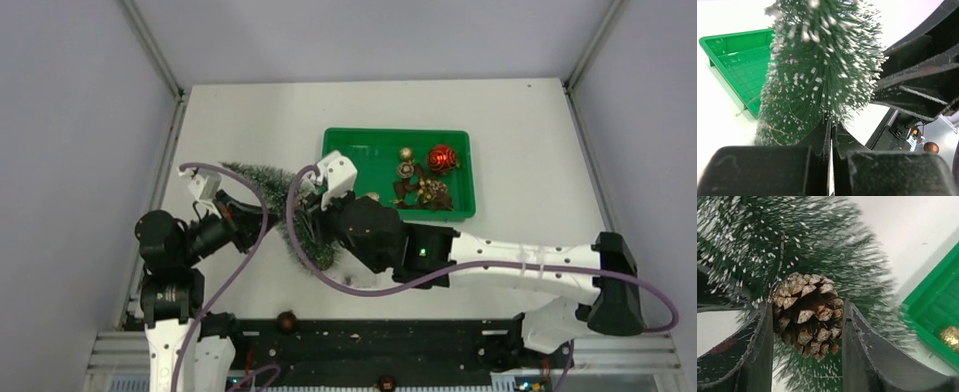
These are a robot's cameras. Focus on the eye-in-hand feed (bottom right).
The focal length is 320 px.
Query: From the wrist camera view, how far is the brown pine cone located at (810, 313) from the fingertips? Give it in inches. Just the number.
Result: 0.7
